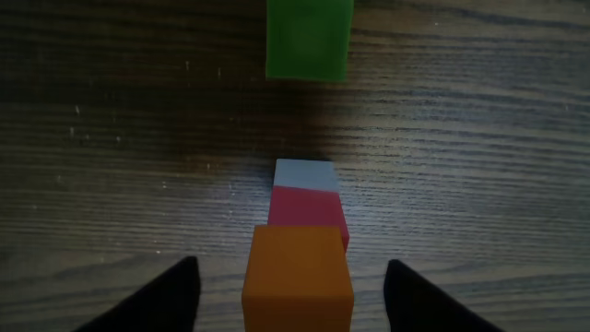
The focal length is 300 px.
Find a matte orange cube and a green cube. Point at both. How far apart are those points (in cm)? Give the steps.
Matte orange cube: at (298, 296), depth ≈ 6.9 cm
Green cube: at (308, 28), depth ≈ 8.8 cm
Difference across the image ≈ 7.1 cm
Depth difference = 8.8 − 6.9 = 1.9 cm
Total distance = √(difference across the image² + depth difference²) = √(7.1² + 1.9²) = 7.3 cm
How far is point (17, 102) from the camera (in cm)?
12.8
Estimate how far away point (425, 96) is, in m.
0.125
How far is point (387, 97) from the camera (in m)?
0.126
